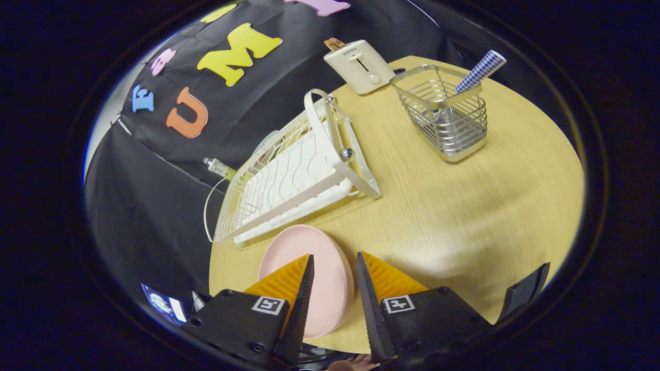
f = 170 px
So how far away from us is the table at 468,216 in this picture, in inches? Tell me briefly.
I'd estimate 4.8 inches.
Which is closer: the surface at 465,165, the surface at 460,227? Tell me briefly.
Closer: the surface at 460,227
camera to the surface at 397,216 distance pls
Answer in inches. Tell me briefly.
About 7.0 inches from the camera.
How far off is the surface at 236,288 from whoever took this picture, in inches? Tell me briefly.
12.5 inches.
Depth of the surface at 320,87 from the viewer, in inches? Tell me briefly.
Somewhere near 23.9 inches.
